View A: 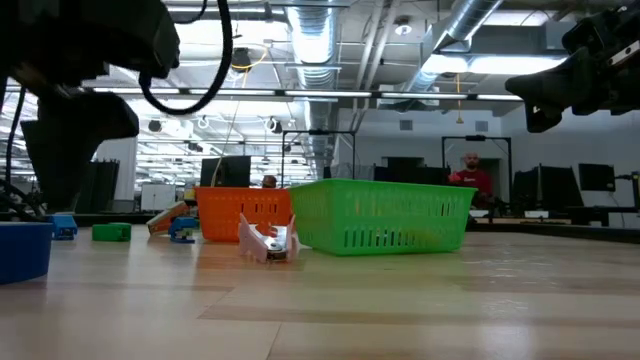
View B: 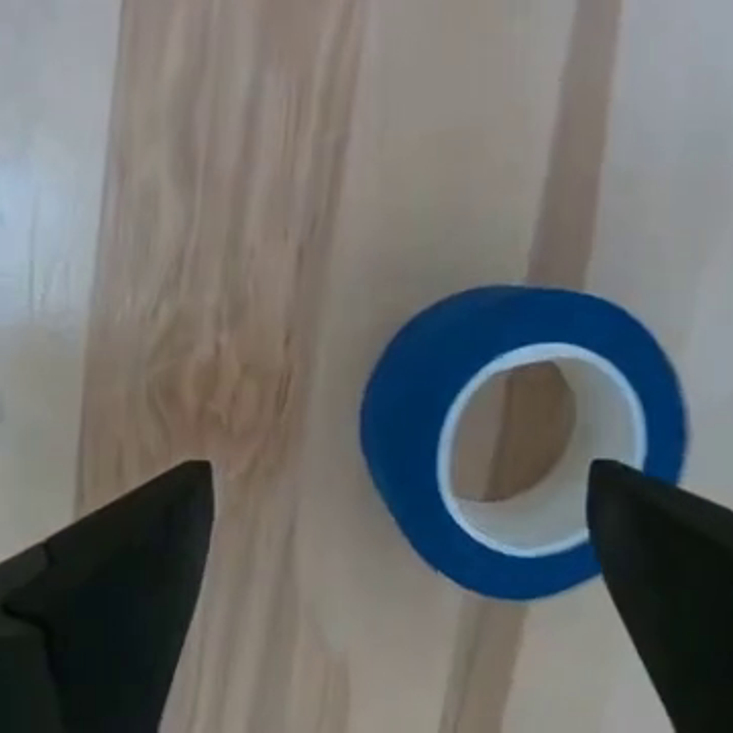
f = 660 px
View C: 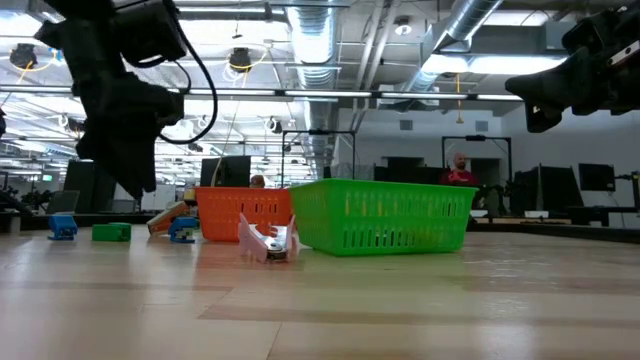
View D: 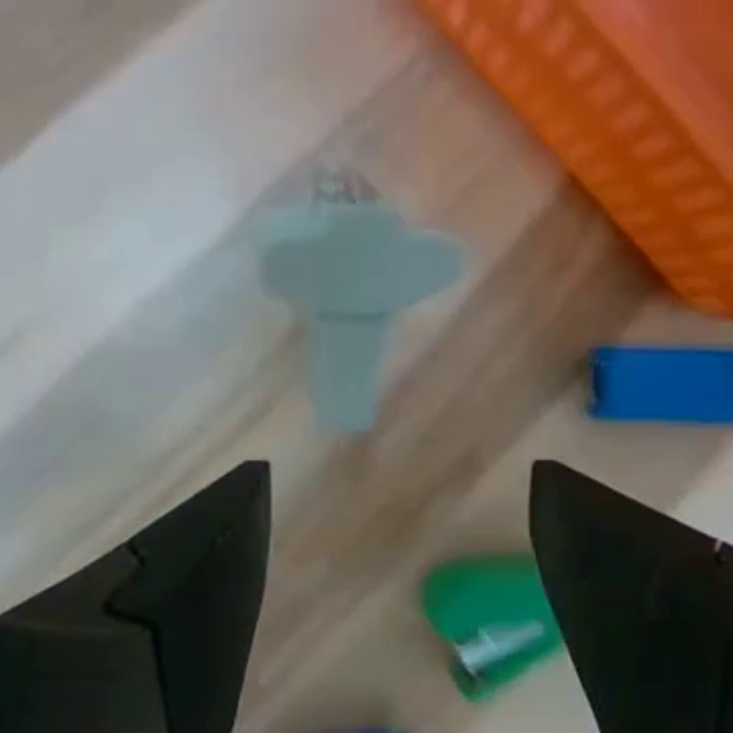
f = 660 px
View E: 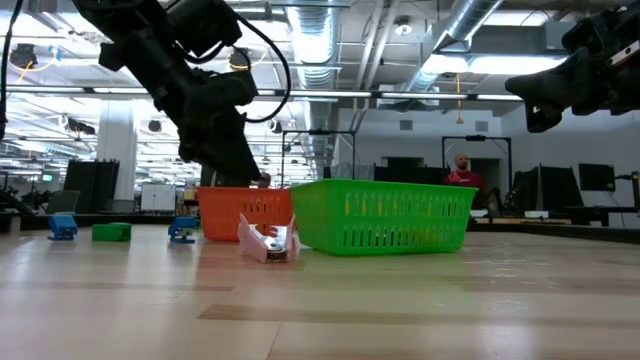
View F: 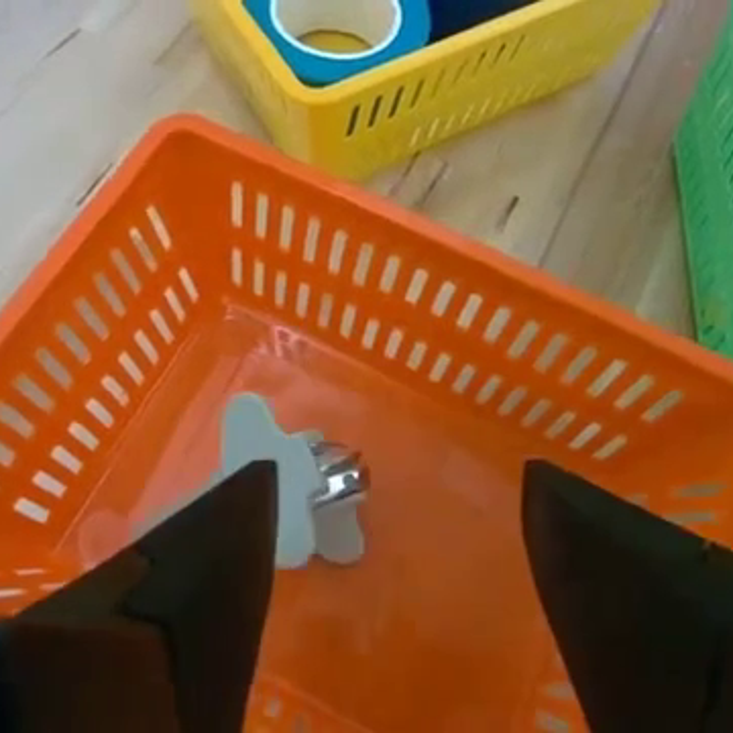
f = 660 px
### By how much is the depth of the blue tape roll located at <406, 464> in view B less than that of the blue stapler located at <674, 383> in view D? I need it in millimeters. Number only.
27

